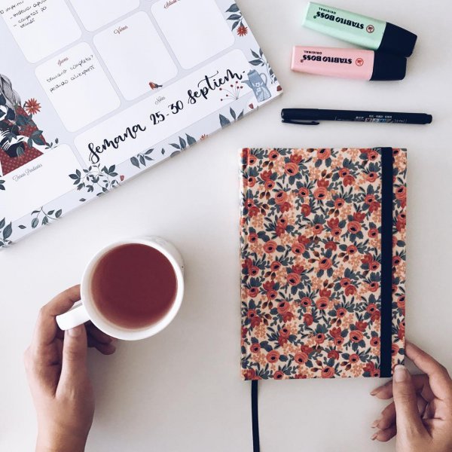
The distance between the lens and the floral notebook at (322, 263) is 62.3 centimetres.
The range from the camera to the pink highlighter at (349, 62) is 61.7 centimetres.
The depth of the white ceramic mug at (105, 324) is 55.4 centimetres.
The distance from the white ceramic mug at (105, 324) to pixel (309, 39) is 31.8 centimetres.
